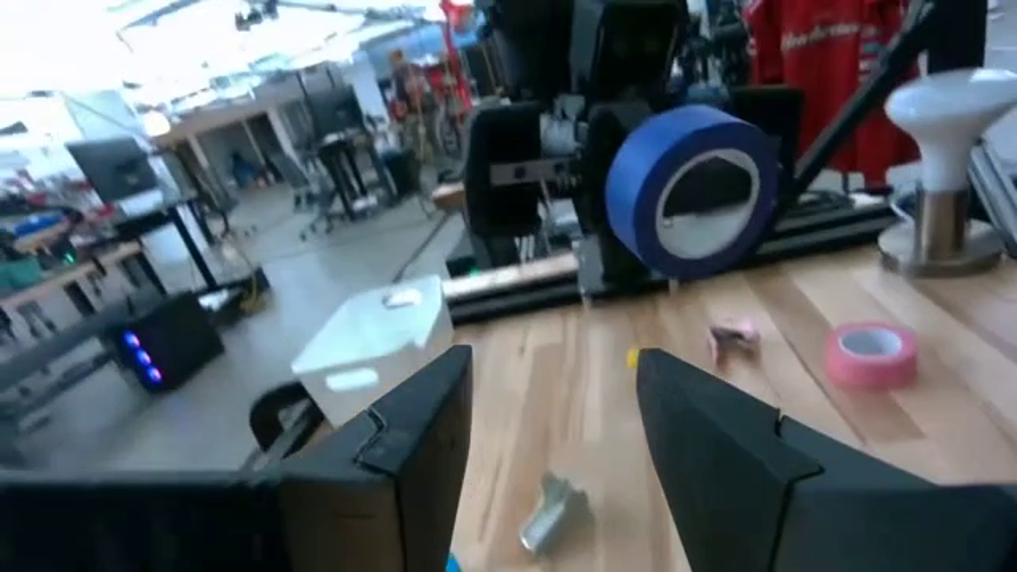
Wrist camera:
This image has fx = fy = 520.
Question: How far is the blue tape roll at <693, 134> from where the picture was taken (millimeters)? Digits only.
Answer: 175

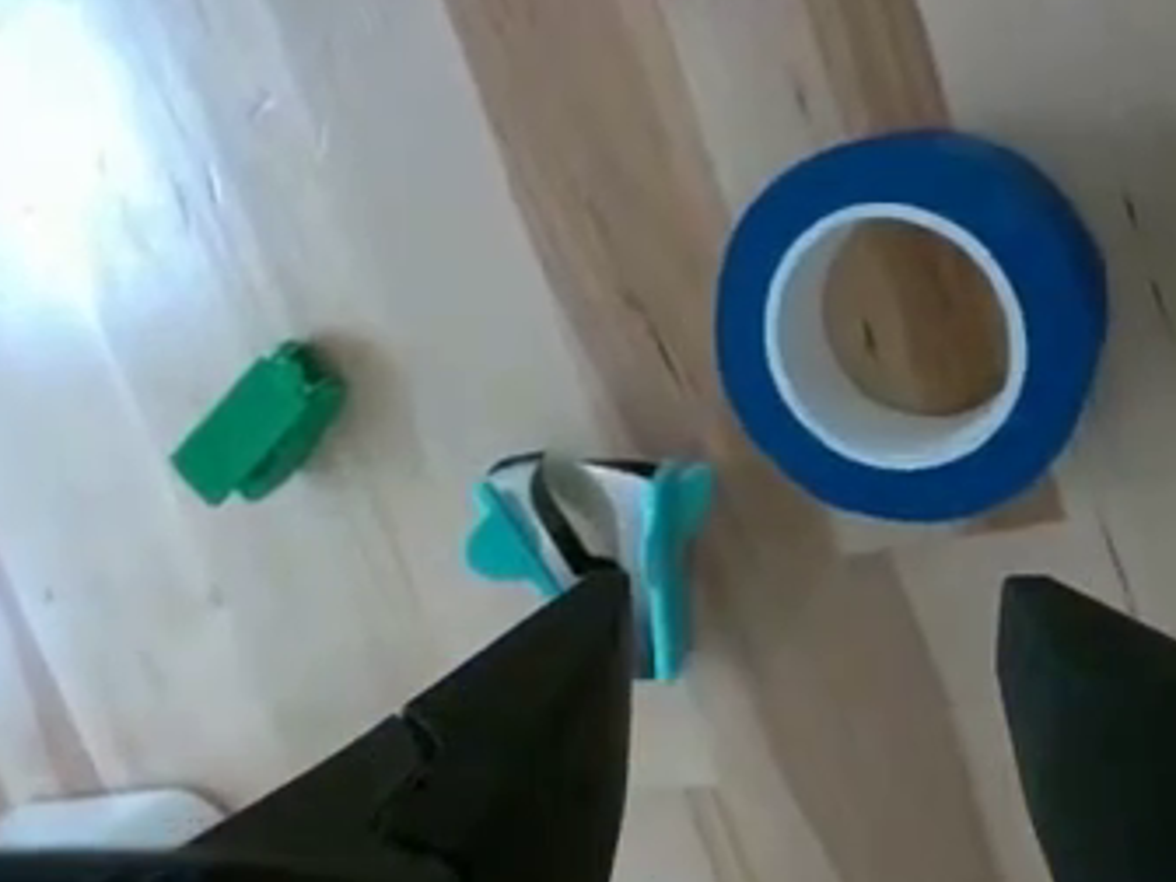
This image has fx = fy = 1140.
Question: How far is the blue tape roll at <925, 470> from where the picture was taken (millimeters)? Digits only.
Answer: 185

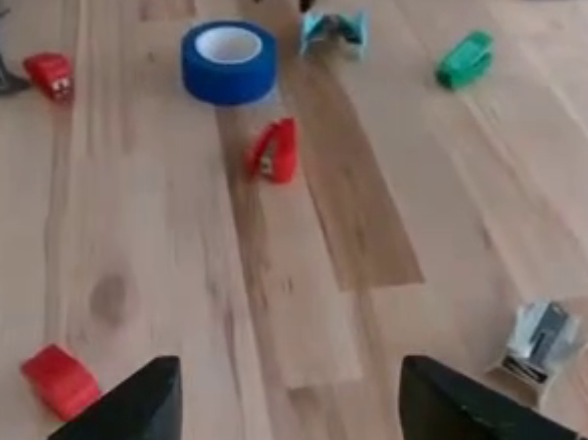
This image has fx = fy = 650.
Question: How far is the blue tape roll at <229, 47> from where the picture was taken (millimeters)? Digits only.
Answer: 434

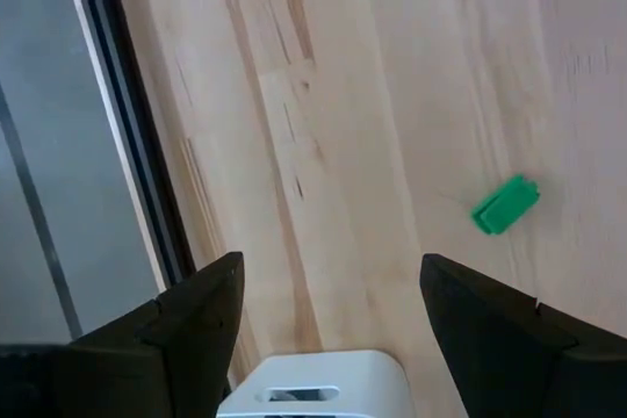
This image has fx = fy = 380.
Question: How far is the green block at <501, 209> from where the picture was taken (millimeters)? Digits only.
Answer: 220

